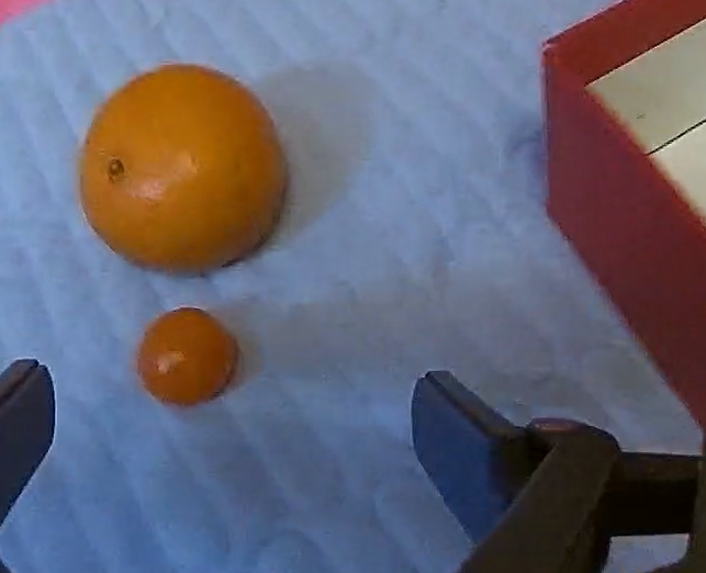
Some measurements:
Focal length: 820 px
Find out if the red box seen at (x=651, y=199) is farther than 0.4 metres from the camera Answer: no
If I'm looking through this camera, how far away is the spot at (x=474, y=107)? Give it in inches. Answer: 10 inches or so.
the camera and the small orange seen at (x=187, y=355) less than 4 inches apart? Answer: no
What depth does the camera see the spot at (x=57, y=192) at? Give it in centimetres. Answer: Maybe 25 centimetres.
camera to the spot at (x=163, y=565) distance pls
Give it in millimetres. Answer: Maybe 185 millimetres.
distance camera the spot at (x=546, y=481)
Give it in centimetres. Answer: The spot at (x=546, y=481) sits about 9 centimetres away.
